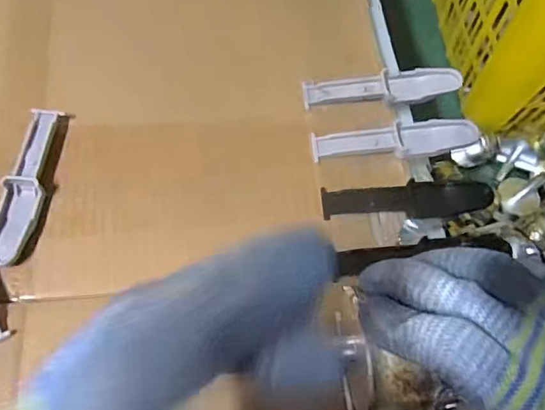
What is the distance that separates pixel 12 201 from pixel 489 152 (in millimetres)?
692

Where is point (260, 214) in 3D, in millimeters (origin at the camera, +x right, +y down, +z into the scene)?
(-8, 6, 311)

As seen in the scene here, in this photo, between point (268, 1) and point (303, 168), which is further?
point (268, 1)

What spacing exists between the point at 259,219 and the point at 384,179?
85mm

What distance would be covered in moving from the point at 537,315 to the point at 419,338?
0.047 m

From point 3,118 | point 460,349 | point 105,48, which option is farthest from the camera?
point 105,48

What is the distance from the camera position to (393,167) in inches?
12.91

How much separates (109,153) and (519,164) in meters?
0.678

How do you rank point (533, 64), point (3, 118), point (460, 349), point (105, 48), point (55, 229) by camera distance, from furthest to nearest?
point (533, 64) > point (105, 48) > point (3, 118) > point (55, 229) > point (460, 349)

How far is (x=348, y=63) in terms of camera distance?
363 millimetres

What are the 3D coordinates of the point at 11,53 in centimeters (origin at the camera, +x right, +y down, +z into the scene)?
(-18.2, -10.6, 34.8)

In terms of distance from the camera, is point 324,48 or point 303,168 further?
point 324,48

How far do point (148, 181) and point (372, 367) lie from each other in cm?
18.0

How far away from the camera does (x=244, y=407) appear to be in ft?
0.847

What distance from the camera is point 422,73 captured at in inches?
13.99

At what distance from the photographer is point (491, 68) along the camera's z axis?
75.4cm

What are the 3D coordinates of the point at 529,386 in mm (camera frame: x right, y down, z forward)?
(89, 63, 177)

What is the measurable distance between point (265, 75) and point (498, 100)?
0.543 metres

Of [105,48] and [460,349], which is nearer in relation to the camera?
[460,349]

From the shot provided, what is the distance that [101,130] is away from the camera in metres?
0.329

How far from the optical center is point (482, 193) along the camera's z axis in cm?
31.7

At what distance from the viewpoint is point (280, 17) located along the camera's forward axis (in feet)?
1.228

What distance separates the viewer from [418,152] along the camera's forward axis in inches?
13.04
